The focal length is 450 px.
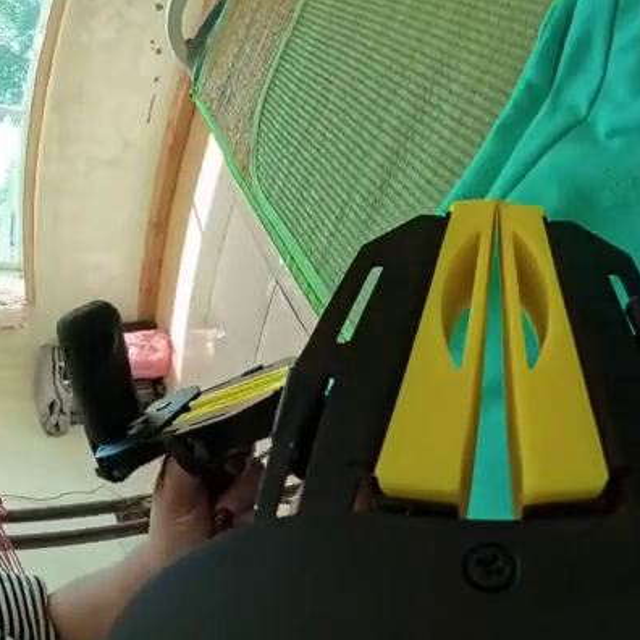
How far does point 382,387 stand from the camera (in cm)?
7.8

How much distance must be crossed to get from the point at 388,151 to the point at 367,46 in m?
0.104

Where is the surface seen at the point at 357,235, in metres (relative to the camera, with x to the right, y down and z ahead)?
(0.027, -0.063, 0.339)

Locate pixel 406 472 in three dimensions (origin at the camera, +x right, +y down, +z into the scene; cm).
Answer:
(1.2, 2.3, 6.7)

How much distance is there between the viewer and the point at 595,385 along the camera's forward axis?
0.066m

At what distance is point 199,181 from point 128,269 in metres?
1.040

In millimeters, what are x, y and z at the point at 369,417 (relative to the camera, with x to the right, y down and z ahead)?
(7, 16, 75)

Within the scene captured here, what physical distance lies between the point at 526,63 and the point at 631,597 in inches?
9.71

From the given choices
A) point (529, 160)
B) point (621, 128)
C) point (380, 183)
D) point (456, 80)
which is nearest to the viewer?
point (621, 128)

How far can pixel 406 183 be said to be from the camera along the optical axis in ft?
0.953

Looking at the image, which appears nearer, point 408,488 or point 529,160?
point 408,488

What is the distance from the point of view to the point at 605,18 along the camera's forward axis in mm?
134

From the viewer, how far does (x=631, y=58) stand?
0.434 ft

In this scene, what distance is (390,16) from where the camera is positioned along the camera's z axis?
30.2 centimetres

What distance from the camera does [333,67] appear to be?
0.369 m

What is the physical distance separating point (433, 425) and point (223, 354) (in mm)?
2393

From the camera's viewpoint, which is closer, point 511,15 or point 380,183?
point 511,15

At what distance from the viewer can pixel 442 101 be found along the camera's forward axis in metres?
0.258

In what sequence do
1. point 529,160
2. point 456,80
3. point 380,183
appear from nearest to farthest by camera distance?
point 529,160
point 456,80
point 380,183

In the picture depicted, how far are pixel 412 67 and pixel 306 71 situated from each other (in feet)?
0.544

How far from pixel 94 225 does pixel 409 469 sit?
3377mm

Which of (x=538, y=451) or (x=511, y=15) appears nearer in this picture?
(x=538, y=451)

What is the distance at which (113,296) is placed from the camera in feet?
11.149
